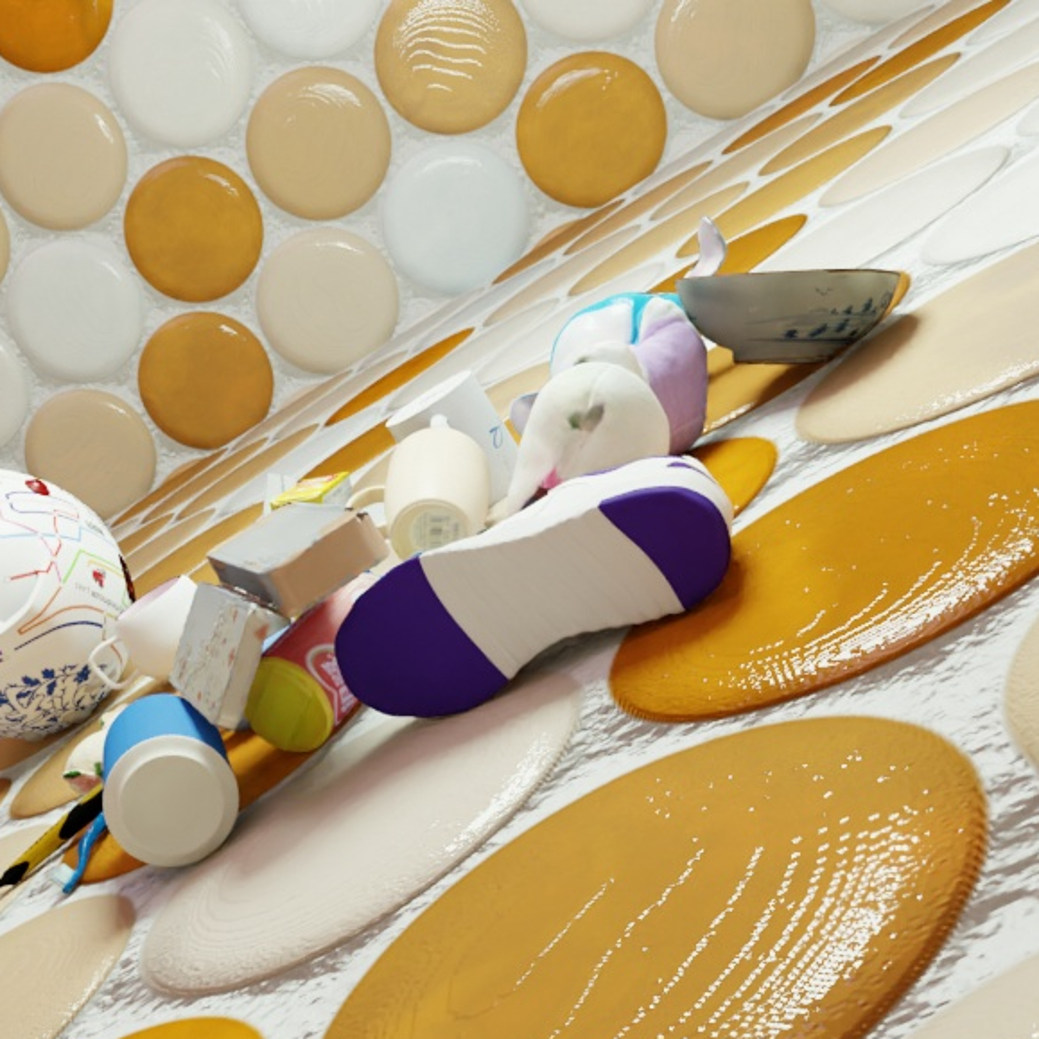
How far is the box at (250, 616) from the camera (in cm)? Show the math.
Opposite edges: (343, 506), (182, 698)
Actual size ≈ 15.3 cm
Size in pixels = √((343 - 182)² + (698 - 506)²) = 251 px
Focal length ≈ 1650 px
Distance from the camera = focal length × actual size / size in pixels = 1650 × 15.3 / 251 = 100.6 cm
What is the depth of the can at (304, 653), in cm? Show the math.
Opposite edges: (371, 573), (271, 746)
Actual size ≈ 12.8 cm
Size in pixels = √((371 - 271)² + (746 - 573)²) = 200 px
Distance from the camera = focal length × actual size / size in pixels = 1650 × 12.8 / 200 = 105.6 cm
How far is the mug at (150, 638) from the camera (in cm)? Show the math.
Opposite edges: (188, 577), (112, 687)
Actual size ≈ 12.0 cm
Size in pixels = √((188 - 112)² + (687 - 577)²) = 134 px
Distance from the camera = focal length × actual size / size in pixels = 1650 × 12.0 / 134 = 147.8 cm
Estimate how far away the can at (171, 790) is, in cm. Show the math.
Opposite edges: (169, 693), (169, 867)
Actual size ≈ 10.7 cm
Size in pixels = 867 - 693 = 174 px
Distance from the camera = focal length × actual size / size in pixels = 1650 × 10.7 / 174 = 101.5 cm
